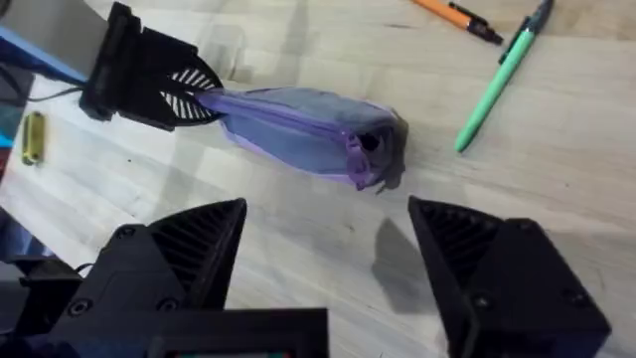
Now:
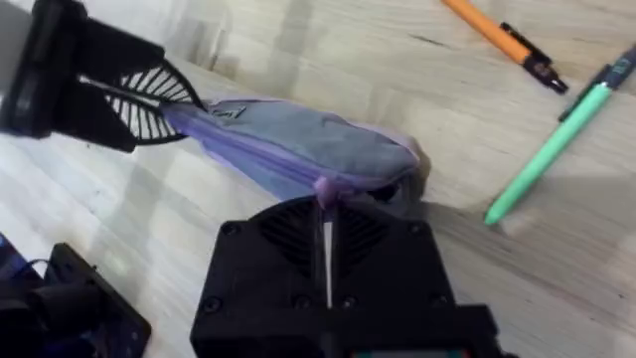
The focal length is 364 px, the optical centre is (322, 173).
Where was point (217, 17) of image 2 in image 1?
[234, 40]
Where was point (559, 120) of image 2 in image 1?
[500, 63]
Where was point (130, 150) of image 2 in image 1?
[172, 126]
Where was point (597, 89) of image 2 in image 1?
[523, 34]
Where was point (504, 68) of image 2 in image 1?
[455, 34]
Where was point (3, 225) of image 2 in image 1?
[54, 243]
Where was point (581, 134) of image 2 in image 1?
[518, 70]
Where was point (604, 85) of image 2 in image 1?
[527, 30]
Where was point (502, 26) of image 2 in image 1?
[449, 4]
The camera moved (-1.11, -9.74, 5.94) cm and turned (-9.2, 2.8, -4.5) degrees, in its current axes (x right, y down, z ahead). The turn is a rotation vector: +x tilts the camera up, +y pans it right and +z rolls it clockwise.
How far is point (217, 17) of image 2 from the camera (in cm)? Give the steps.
In image 1: (234, 40)
Lens distortion: small
With the camera's turn undone = (234, 40) rotated by (9.2, -2.8, 4.5) degrees = (221, -41)
Parallax in y = -41 - 17 = -58 px
Pixels from centre = -41 - 173 = -214 px
Depth = (focal length × move down - pixels from centre × move ahead) / parallax = (364 × (-9.74) - (-214) × 5.94) / (-58) = (-3545.36 - (-1271.16)) / (-58) = -2274.2 / (-58) = 39.2 cm
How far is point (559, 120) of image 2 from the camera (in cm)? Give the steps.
In image 1: (500, 63)
Lens distortion: small
With the camera's turn undone = (500, 63) rotated by (9.2, -2.8, 4.5) degrees = (499, 14)
Parallax in y = 14 - 120 = -106 px
Pixels from centre = 14 - 173 = -159 px
Depth = (focal length × move down - pixels from centre × move ahead) / parallax = (364 × (-9.74) - (-159) × 5.94) / (-106) = (-3545.36 - (-944.46)) / (-106) = -2600.9 / (-106) = 24.5 cm
